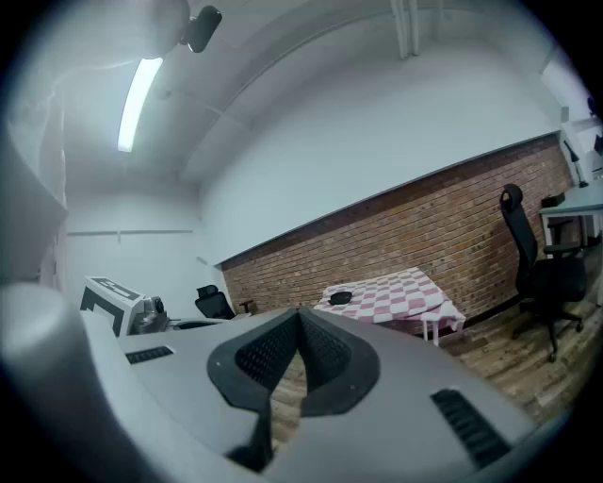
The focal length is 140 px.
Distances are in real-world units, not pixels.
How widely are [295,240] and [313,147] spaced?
1000mm

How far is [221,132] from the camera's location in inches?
65.69

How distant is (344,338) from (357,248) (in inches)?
50.99

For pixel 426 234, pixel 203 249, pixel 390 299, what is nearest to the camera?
pixel 390 299

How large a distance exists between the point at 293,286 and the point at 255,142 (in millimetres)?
1967

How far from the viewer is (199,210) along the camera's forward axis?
2.433m

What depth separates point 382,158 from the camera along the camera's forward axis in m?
0.970

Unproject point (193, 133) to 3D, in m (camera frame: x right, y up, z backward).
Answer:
(-1.583, 1.561, -1.487)

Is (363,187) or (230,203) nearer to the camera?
(363,187)

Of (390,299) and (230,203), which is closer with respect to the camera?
(390,299)

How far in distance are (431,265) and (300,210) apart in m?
1.291

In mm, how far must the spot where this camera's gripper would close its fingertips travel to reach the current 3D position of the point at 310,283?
1497

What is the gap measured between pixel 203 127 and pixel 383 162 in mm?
2343

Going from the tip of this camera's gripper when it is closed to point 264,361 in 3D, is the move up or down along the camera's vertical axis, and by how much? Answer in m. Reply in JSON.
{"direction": "down", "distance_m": 0.018}

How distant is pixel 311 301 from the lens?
5.067 feet

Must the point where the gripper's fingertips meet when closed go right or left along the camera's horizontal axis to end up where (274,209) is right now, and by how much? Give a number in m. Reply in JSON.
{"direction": "left", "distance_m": 0.302}

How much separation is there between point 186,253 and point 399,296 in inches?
113.26

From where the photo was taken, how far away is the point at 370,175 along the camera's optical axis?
1038 millimetres

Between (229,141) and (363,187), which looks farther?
(229,141)

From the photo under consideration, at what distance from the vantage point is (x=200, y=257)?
223.0 cm

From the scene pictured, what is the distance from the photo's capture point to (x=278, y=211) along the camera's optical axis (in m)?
1.540

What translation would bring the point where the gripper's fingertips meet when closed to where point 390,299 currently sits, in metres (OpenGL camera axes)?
(0.505, -0.280, -0.589)

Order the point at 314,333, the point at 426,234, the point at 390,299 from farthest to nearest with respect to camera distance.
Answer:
the point at 426,234
the point at 390,299
the point at 314,333

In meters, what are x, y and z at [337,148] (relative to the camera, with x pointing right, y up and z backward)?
(0.325, 0.839, -1.153)

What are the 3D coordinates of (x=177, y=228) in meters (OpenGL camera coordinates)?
(-2.168, 0.203, -2.019)

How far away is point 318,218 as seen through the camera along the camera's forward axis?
1320mm

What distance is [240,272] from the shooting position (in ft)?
7.281
